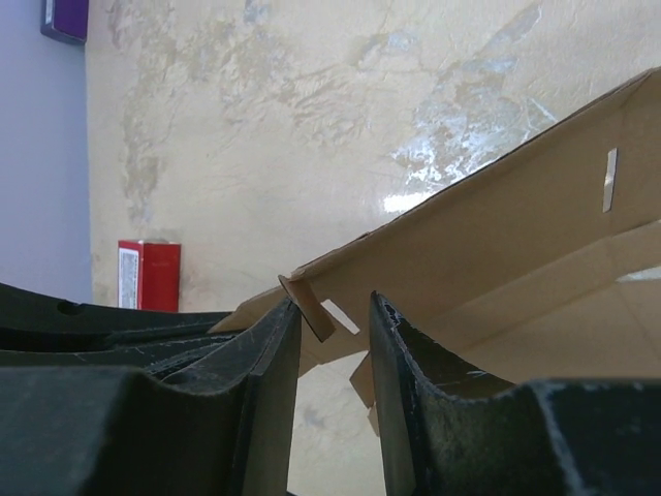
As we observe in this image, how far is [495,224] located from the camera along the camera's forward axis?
0.167 m

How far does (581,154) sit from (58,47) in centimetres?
68.6

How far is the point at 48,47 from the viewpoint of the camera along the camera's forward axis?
21.90 inches

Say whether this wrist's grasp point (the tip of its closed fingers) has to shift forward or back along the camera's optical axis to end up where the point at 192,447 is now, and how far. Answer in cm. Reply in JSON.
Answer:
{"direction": "back", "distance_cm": 10.1}

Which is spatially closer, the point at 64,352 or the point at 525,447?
the point at 525,447

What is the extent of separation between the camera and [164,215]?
447mm

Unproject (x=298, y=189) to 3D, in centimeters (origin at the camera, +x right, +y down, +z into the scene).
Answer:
(-3.2, -5.2, 32.9)

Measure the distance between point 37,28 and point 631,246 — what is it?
2.375 feet

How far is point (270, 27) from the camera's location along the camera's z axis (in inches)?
13.56

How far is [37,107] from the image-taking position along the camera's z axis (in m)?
0.544

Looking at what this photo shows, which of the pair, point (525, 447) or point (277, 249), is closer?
point (525, 447)

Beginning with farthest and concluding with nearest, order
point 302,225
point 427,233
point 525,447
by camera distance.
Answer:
point 302,225, point 427,233, point 525,447

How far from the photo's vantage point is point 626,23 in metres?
0.198

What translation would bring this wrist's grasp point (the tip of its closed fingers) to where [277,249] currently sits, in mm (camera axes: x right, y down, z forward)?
(-51, -22, 196)

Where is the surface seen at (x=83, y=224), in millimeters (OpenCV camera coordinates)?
(-366, -42, 577)

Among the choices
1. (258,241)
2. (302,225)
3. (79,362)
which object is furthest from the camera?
(258,241)

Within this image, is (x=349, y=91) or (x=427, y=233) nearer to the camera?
(x=427, y=233)

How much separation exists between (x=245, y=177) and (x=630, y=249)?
0.292m

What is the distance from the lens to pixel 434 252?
6.51 inches

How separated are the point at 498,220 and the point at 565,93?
0.103 meters

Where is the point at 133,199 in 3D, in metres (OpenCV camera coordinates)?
(-0.247, -0.066, 0.487)

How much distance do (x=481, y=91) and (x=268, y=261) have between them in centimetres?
21.1

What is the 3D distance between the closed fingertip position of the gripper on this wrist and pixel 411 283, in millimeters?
39

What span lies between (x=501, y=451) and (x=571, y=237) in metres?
0.178

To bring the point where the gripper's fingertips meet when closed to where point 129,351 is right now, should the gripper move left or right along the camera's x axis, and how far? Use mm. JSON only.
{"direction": "left", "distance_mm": 72}

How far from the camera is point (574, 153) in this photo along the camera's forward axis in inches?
6.20

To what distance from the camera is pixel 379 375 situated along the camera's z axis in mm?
113
